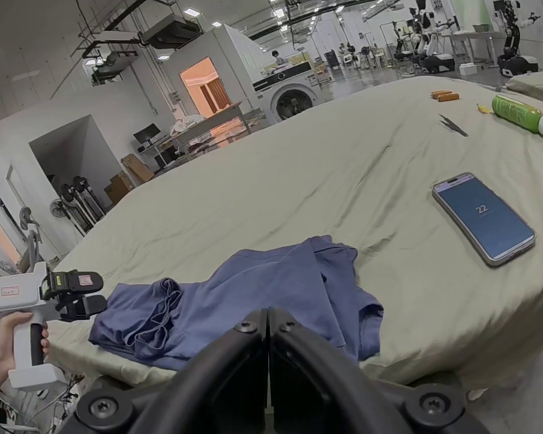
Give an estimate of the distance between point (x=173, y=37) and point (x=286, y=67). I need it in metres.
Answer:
~5.093 m
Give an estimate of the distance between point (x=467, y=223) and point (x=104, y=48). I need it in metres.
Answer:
~7.428 m
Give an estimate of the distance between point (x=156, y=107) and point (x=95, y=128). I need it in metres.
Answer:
~2.123 m
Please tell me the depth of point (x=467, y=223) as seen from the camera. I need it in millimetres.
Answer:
~202 mm
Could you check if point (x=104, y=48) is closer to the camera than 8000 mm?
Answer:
yep
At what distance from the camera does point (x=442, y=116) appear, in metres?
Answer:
~0.433 m
